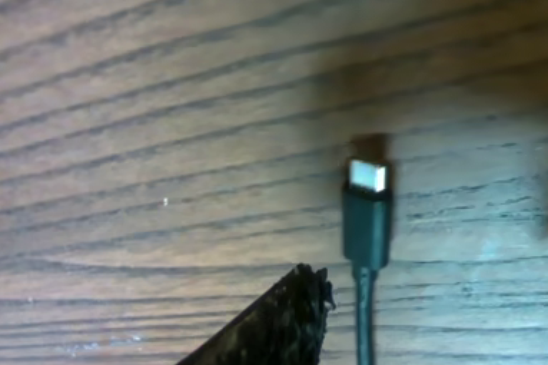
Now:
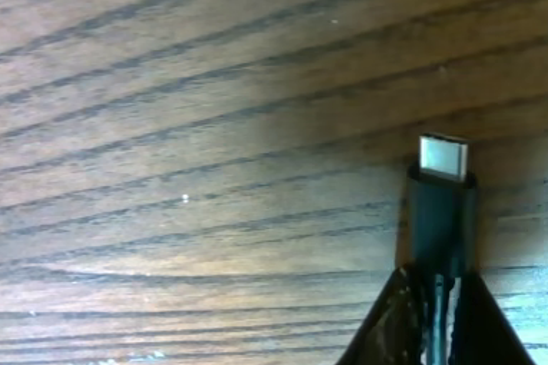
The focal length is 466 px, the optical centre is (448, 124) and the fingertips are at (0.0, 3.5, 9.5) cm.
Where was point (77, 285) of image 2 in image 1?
[71, 275]
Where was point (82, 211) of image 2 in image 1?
[81, 211]
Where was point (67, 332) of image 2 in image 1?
[59, 318]
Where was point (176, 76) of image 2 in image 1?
[164, 105]
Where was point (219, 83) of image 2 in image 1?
[196, 112]
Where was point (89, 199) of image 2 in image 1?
[87, 202]
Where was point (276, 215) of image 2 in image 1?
[239, 216]
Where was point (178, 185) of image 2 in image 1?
[160, 191]
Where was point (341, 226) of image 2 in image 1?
[290, 226]
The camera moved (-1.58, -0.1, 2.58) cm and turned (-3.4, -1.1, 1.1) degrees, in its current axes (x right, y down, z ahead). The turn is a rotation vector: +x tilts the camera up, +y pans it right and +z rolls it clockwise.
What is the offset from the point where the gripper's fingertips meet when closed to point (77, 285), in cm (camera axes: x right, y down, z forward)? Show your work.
Match in image 1: (71, 275)
Lens distortion: small
Without the rotation = (71, 275) rotated by (3.4, 1.1, -1.1) degrees = (95, 250)
Parallax in y = 250 - 285 = -35 px
Pixels from centre = 250 - 124 = 126 px
Depth = (focal length · move down - pixels from centre · move ahead) / parallax = (466 · (-0.1) - 126 · 2.58) / (-35) = (-46.6 - 325.08) / (-35) = -371.68 / (-35) = 10.6 cm
Right of the camera = (x - centre x) · depth / focal length = (77 - 448) · 10.6 / 466 = -8.4 cm
Down from the camera = (y - centre y) · depth / focal length = (285 - 124) · 10.6 / 466 = 3.7 cm
Offset = (right, down, depth) - fingertips = (-8.4, 3.7, 10.6) - (0.0, 3.5, 9.5) = (-8.4, 0.2, 1.1) cm
Between the fingers? no
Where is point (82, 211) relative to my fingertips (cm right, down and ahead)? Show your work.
Match in image 1: (81, 211)
Lens distortion: small
Without the rotation = (81, 211) rotated by (3.4, 1.1, -1.1) degrees = (100, 188)
Parallax in y = 188 - 211 = -23 px
Pixels from centre = 188 - 124 = 64 px
Depth = (focal length · move down - pixels from centre · move ahead) / parallax = (466 · (-0.1) - 64 · 2.58) / (-23) = (-46.6 - 165.12) / (-23) = -211.72 / (-23) = 9.2 cm
Right of the camera = (x - centre x) · depth / focal length = (82 - 448) · 9.2 / 466 = -7.2 cm
Down from the camera = (y - centre y) · depth / focal length = (211 - 124) · 9.2 / 466 = 1.7 cm
Offset = (right, down, depth) - fingertips = (-7.2, 1.7, 9.2) - (0.0, 3.5, 9.5) = (-7.2, -1.8, -0.3) cm
Between the fingers? no
